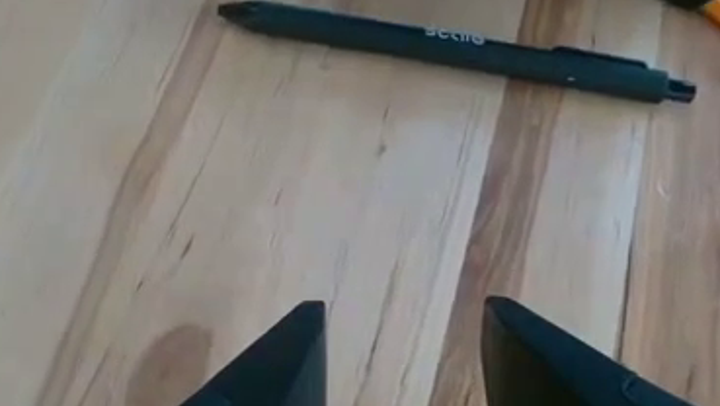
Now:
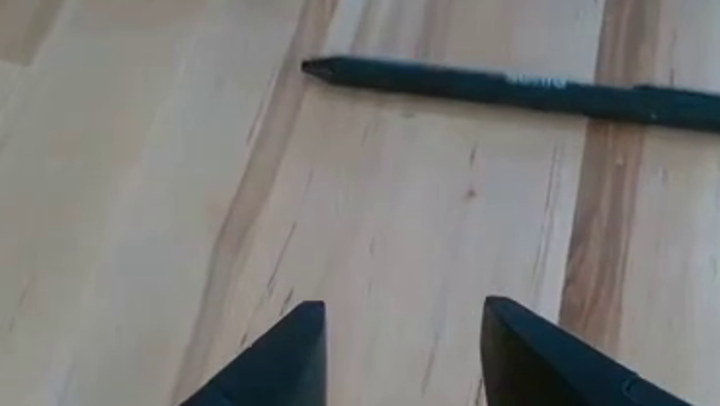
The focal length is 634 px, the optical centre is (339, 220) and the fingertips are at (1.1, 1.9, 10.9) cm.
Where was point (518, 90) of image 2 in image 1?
[438, 47]
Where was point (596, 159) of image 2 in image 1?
[511, 119]
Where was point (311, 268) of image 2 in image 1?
[215, 216]
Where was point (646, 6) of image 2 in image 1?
out of view
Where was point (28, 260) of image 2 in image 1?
out of view
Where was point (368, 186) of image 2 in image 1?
[279, 135]
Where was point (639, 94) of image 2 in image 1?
[559, 58]
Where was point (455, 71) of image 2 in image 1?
[376, 24]
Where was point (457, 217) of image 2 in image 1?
[367, 170]
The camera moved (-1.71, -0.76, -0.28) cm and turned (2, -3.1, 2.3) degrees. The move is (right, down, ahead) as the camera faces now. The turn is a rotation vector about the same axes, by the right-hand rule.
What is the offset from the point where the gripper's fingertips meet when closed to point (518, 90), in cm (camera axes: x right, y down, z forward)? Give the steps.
Match in image 1: (438, 47)
Lens distortion: small
Corrected for the turn = (438, 47) rotated by (-2, 3.1, -2.3) degrees = (466, 65)
Shift in x = 466 - 518 = -52 px
Pixels from centre = 466 - 339 = 127 px
Depth = (focal length * move right - pixels from centre * move ahead) / shift = (634 * (-1.71) - 127 * (-0.28)) / (-52) = (-1084.14 - (-35.56)) / (-52) = -1048.58 / (-52) = 20.2 cm
Right of the camera = (x - centre x) * depth / focal length = (518 - 339) * 20.2 / 634 = 5.7 cm
Down from the camera = (y - centre y) * depth / focal length = (90 - 220) * 20.2 / 634 = -4.1 cm
From the fingertips = (right, down, depth) - fingertips = (5.7, -4.1, 20.2) - (1.1, 1.9, 10.9) = (4.6, -6.0, 9.3) cm
Is that point where the fingertips would close? no
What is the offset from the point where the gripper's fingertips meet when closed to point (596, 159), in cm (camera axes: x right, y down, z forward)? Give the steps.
Match in image 1: (511, 119)
Lens distortion: small
Corrected for the turn = (511, 119) rotated by (-2, 3.1, -2.3) degrees = (544, 133)
Shift in x = 544 - 596 = -52 px
Pixels from centre = 544 - 339 = 205 px
Depth = (focal length * move right - pixels from centre * move ahead) / shift = (634 * (-1.71) - 205 * (-0.28)) / (-52) = (-1084.14 - (-57.4)) / (-52) = -1026.74 / (-52) = 19.7 cm
Right of the camera = (x - centre x) * depth / focal length = (596 - 339) * 19.7 / 634 = 8.0 cm
Down from the camera = (y - centre y) * depth / focal length = (159 - 220) * 19.7 / 634 = -1.9 cm
From the fingertips = (right, down, depth) - fingertips = (8.0, -1.9, 19.7) - (1.1, 1.9, 10.9) = (6.9, -3.8, 8.8) cm
Is that point where the fingertips would close? no
